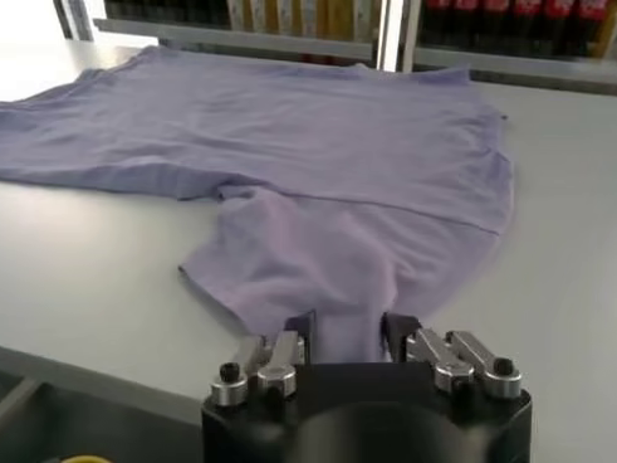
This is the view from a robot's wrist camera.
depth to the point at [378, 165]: 0.37 metres
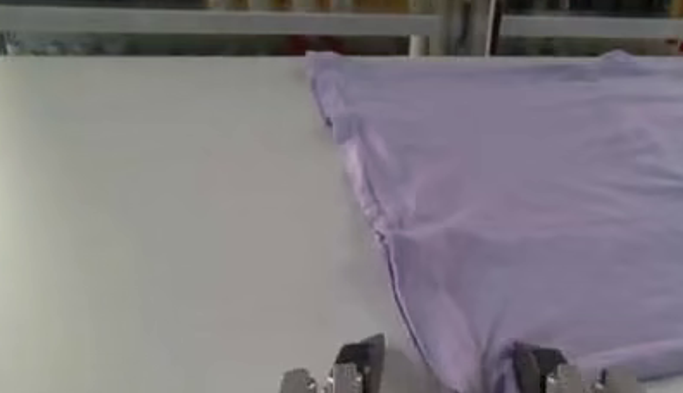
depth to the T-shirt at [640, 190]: 0.35 metres
